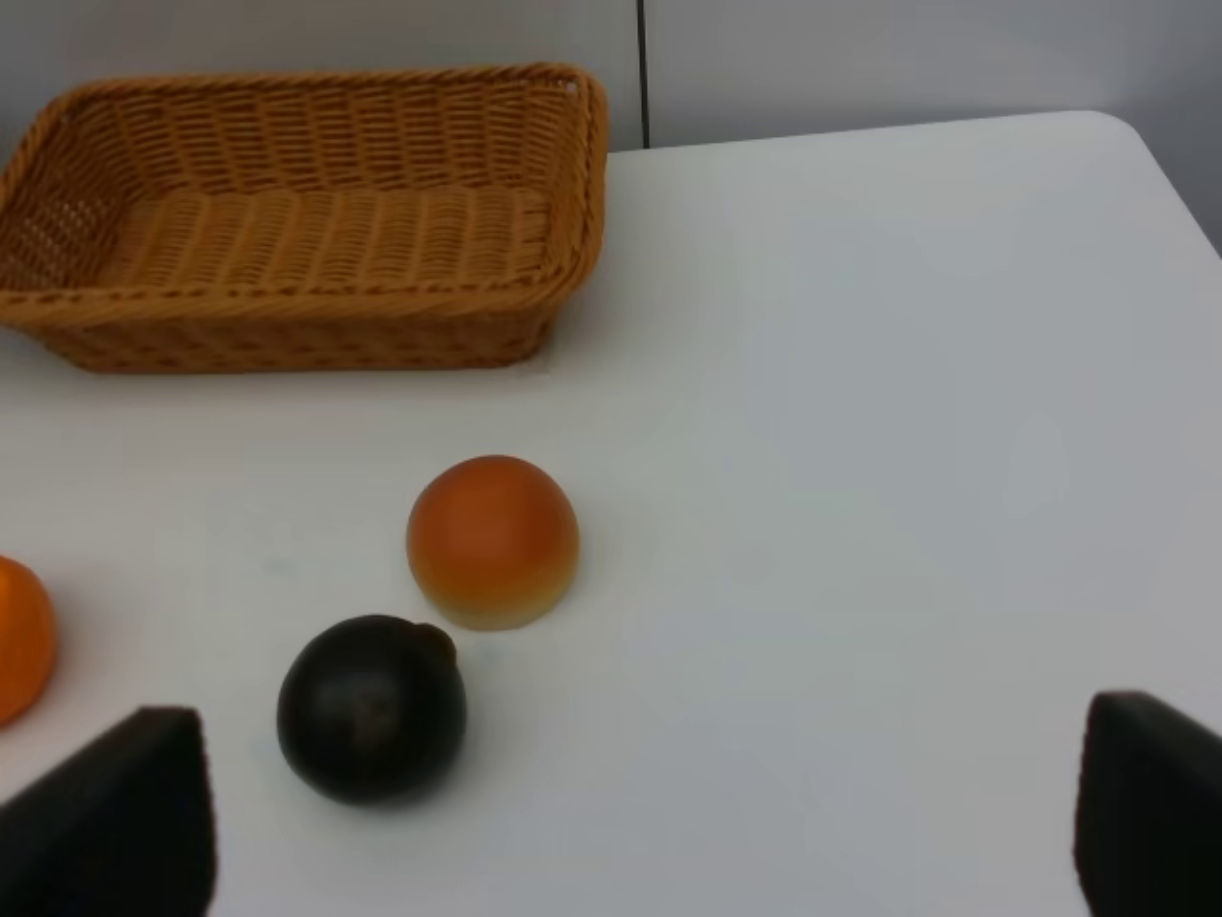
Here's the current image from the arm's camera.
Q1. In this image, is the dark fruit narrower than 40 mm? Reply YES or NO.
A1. NO

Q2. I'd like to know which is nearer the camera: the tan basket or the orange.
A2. the orange

